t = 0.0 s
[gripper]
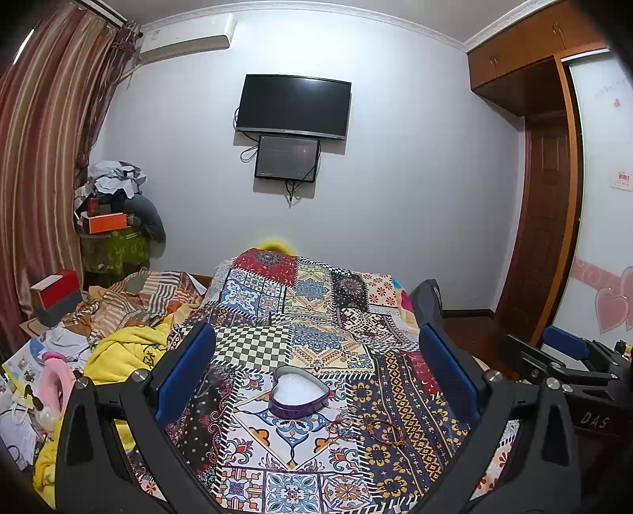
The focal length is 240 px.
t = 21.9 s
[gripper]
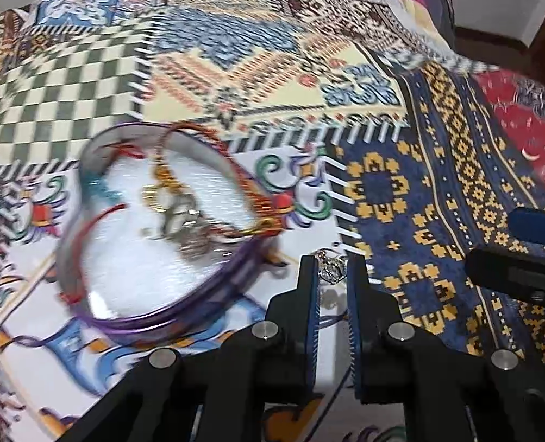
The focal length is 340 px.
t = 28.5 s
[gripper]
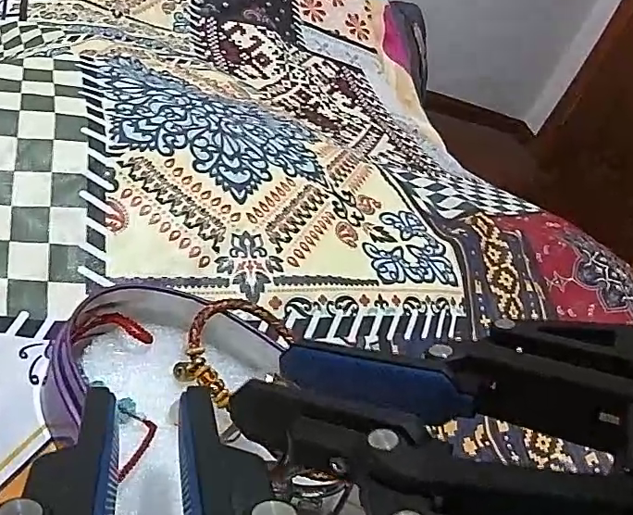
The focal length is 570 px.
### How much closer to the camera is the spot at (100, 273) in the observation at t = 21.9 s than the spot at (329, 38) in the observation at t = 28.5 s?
0.53 m

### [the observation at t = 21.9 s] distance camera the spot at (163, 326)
0.12 m

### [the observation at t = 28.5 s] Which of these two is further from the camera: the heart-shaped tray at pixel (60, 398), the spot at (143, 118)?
the spot at (143, 118)

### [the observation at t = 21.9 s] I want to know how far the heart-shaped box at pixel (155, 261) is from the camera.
0.13 m

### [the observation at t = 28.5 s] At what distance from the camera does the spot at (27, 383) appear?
0.16 m

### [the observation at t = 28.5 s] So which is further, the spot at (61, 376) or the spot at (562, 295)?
the spot at (562, 295)

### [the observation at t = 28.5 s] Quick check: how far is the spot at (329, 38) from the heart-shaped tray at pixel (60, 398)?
0.61 m

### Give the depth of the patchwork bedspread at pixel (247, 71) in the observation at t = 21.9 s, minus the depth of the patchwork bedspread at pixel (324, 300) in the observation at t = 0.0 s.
-0.66 m

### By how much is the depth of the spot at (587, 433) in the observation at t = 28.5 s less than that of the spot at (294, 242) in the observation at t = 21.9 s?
0.03 m

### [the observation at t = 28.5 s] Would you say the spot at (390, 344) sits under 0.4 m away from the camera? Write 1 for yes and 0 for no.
1

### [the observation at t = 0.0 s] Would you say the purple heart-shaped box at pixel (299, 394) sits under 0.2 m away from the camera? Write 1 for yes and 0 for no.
0

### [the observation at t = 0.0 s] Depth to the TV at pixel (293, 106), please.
1.38 m

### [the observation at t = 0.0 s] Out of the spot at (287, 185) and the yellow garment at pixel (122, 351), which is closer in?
the yellow garment at pixel (122, 351)

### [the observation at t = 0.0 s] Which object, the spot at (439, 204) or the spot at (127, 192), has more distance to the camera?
the spot at (439, 204)

